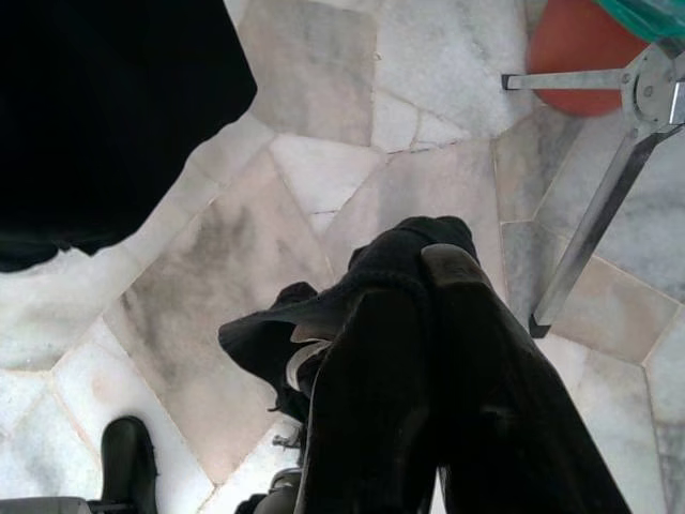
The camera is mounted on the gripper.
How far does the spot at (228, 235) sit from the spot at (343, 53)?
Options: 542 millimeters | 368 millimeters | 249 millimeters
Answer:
368 millimeters
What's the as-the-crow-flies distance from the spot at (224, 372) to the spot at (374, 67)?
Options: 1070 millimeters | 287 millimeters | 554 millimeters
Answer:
554 millimeters
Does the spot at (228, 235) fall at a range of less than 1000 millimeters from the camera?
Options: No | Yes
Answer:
Yes
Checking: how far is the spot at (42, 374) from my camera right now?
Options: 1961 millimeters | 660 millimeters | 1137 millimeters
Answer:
660 millimeters
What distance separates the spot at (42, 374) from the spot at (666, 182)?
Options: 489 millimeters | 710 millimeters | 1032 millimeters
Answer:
1032 millimeters
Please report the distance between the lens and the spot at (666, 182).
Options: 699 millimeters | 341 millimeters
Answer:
699 millimeters
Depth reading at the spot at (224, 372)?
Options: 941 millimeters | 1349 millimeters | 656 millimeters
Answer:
656 millimeters
